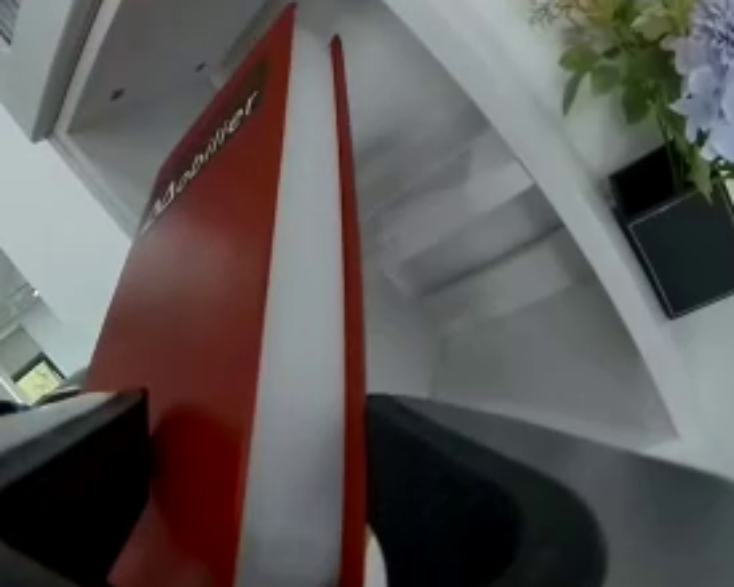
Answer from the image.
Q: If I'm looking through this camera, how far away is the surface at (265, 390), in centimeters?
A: Approximately 8.8cm.
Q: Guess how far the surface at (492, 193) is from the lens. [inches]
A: Approximately 8.2in.
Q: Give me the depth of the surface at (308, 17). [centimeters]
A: Approximately 36.4cm.
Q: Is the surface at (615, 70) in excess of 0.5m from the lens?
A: No.
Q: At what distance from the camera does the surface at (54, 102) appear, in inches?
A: Approximately 9.0in.
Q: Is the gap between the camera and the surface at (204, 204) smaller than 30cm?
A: Yes.
